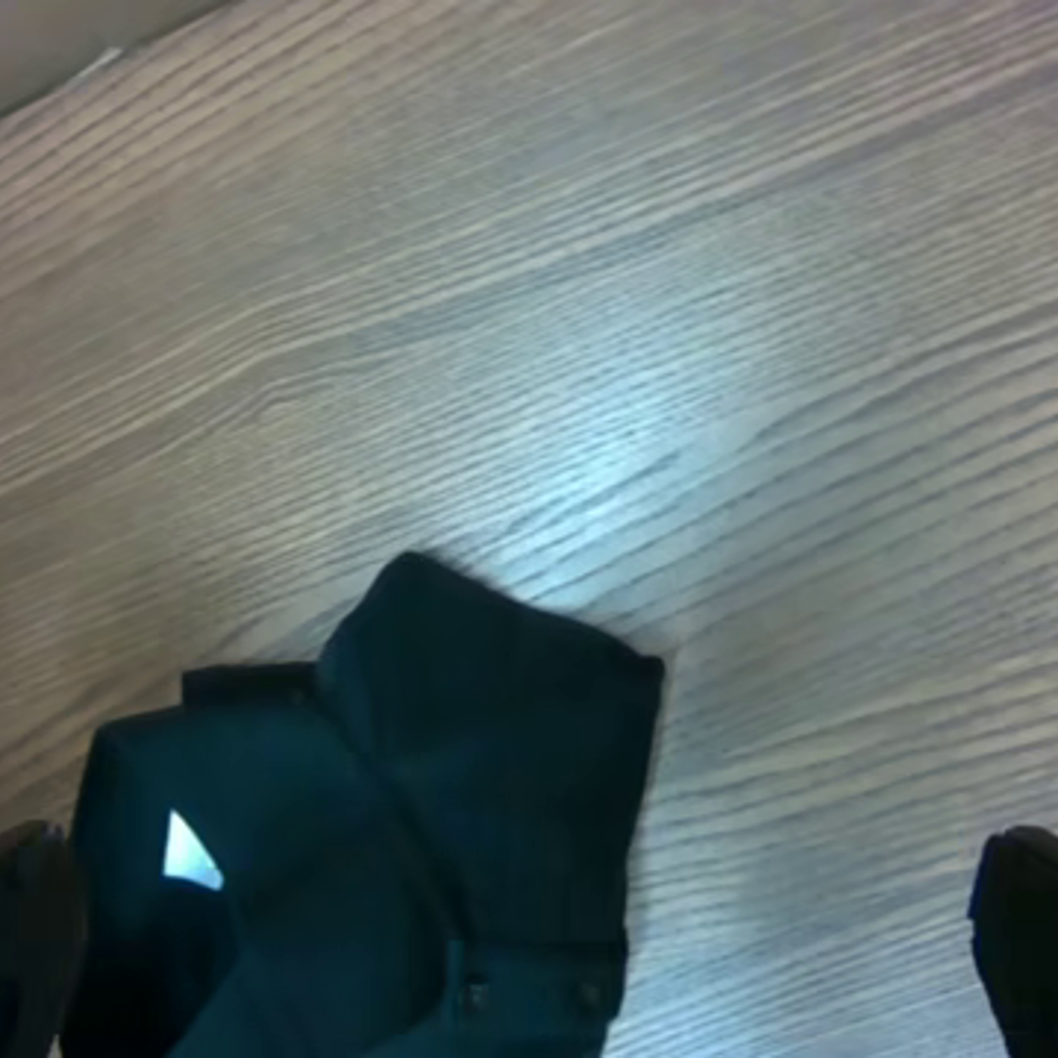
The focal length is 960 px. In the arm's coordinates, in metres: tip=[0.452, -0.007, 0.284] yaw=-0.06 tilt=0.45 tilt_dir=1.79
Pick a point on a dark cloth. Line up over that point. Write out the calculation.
Dark cloth: pixel (401, 780)
Where the gripper would land: (626, 610)
Error right in the picture ≈ -0.077 m
Error up in the picture ≈ -0.056 m
Picture right, in the arm's axes = (cos(yaw), sin(yaw)) = (cos(-0.06), sin(-0.06)) = (0.998, -0.060)
Picture up, in the arm's axes = (-sin(yaw), cos(yaw)) = (0.060, 0.998)
Move = error right · picture right + error up · picture up = -0.077 · (0.998, -0.060) + (-0.056) · (0.060, 0.998) = (-0.080, -0.051) m
Target = tip + move = (0.452, -0.007) + (-0.080, -0.051) = (0.372, -0.058) m
Distance to move = √((-0.080)² + (-0.051)²) = 0.095 m
Lined up to begin with (within 0.02 m)? 0.095 ≥ 0.02, so no
